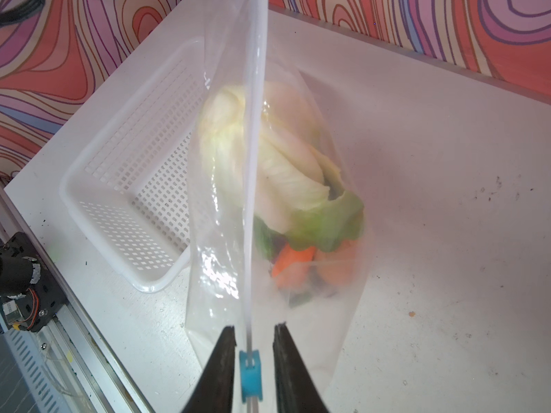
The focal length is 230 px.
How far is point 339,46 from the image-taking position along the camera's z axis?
49.9cm

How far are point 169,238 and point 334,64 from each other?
0.455 metres

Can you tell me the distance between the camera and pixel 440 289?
0.332 m

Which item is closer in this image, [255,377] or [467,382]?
[255,377]

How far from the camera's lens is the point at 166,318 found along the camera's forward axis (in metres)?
0.354

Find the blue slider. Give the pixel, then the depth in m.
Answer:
(251,375), 0.072 m

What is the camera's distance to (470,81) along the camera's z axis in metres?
0.435

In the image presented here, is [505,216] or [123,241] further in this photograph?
[505,216]

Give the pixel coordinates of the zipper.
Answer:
[253, 143]

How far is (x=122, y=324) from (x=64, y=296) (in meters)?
0.131

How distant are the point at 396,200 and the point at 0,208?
0.807 m

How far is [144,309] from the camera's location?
1.187ft

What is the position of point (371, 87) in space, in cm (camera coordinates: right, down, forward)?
(17.8, -21.1, 45.4)

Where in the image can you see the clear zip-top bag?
(216,250)

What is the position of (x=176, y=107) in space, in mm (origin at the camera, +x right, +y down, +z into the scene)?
(-191, -178, 427)

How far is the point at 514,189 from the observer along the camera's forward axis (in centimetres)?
36.6

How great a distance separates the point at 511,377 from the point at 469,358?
4.1 centimetres

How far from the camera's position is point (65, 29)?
0.489m

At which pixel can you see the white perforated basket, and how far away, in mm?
(80,200), 334 mm

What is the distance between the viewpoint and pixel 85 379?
33.7cm

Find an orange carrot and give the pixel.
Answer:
(294,261)

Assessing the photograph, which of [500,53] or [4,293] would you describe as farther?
[500,53]
